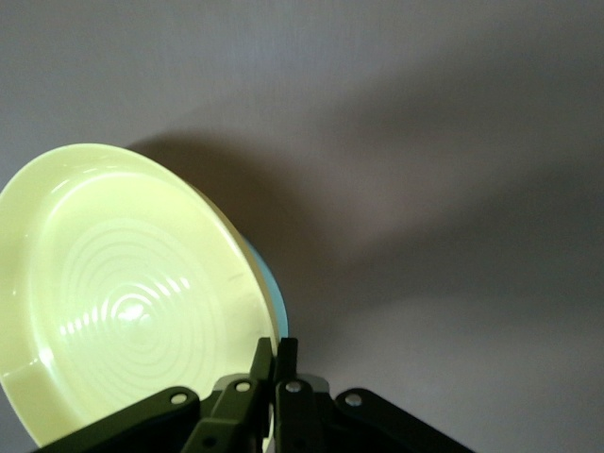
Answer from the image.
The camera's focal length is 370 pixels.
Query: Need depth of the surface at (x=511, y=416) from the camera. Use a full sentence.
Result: The estimated depth of the surface at (x=511, y=416) from the camera is 9.1 inches.
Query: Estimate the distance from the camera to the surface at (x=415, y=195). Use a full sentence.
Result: In camera coordinates, the surface at (x=415, y=195) has a depth of 7.4 inches.
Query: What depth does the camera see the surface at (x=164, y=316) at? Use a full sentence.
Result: The camera sees the surface at (x=164, y=316) at a depth of 7.4 inches.
